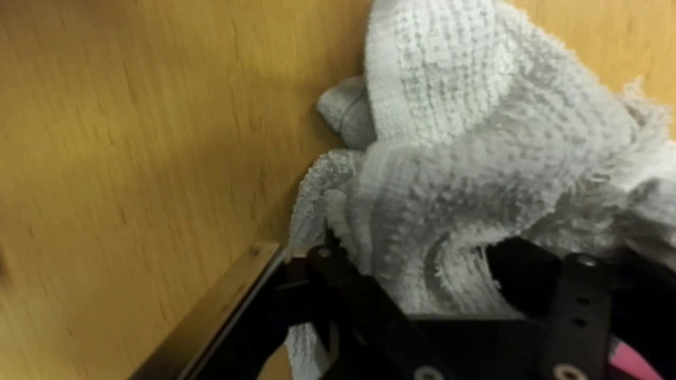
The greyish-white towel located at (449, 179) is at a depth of 0.120 m.
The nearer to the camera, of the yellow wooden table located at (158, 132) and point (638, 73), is point (638, 73).
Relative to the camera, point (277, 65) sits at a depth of 0.173 m.
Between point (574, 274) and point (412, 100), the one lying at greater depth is point (412, 100).
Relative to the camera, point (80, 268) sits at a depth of 0.226 m.
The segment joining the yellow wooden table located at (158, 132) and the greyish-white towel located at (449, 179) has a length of 0.145 m.
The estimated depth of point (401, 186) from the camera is 0.123 m.
